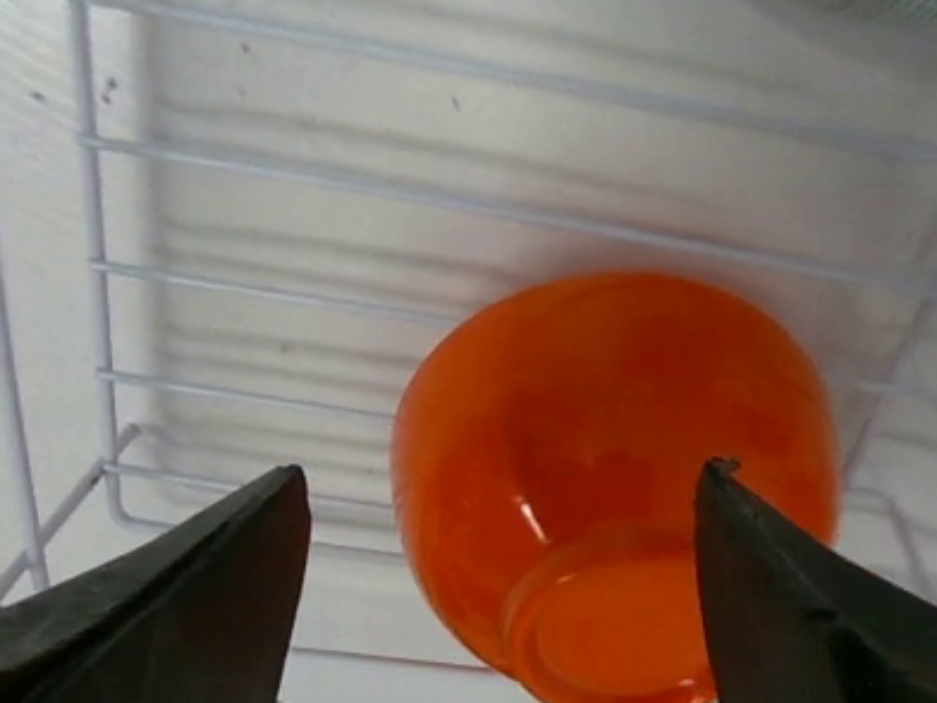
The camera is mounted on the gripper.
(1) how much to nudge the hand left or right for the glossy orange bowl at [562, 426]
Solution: 1.1 centimetres to the right
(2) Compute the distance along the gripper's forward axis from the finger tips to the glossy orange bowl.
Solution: about 2.8 centimetres
